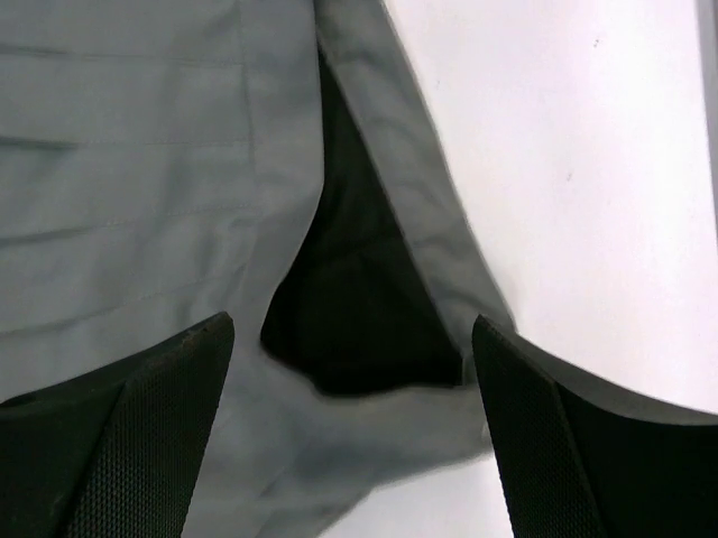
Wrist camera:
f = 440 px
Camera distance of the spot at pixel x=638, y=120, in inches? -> 11.5 inches
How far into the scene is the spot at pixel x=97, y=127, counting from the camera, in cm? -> 24.3 centimeters
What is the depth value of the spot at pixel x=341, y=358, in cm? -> 28.7 centimeters
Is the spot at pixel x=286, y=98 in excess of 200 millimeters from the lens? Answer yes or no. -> yes
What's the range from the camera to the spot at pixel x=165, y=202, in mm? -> 250 millimeters
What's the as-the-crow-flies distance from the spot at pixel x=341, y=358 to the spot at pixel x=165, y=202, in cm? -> 14.3 centimeters
